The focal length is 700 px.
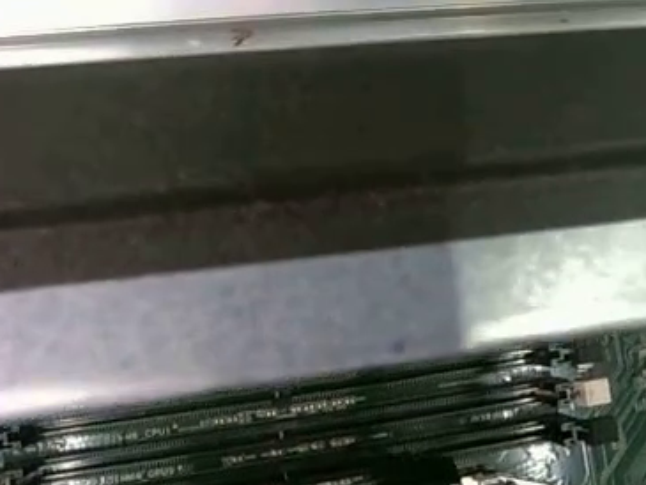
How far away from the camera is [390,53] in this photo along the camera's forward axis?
1.59 inches

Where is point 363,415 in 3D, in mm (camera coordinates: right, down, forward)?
(11, 46, 187)

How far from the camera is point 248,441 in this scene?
0.603ft

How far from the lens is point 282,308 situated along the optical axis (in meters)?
0.040

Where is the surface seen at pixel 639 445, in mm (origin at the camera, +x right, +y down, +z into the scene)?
(90, 58, 196)

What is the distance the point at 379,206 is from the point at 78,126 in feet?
0.056

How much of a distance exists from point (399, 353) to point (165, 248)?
0.014 m

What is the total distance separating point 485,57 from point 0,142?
27 mm

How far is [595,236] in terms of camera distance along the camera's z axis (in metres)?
0.042

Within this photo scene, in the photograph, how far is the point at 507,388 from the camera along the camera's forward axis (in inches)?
7.50

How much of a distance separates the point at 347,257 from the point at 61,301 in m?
0.016

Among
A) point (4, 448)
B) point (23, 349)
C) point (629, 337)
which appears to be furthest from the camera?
point (629, 337)

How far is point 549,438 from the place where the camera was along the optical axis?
0.190 meters

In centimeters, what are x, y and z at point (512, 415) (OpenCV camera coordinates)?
(5.2, 4.7, 19.0)

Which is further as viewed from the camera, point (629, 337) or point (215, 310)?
point (629, 337)

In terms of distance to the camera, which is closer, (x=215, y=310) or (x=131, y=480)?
(x=215, y=310)

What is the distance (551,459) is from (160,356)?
178 millimetres

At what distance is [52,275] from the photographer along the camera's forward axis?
0.126 feet

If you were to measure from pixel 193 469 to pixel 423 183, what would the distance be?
0.159 m

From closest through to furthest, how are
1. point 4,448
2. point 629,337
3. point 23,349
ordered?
point 23,349, point 4,448, point 629,337

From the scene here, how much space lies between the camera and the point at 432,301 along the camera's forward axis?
41 mm

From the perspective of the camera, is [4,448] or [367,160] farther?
[4,448]

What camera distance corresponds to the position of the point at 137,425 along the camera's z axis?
0.182 meters
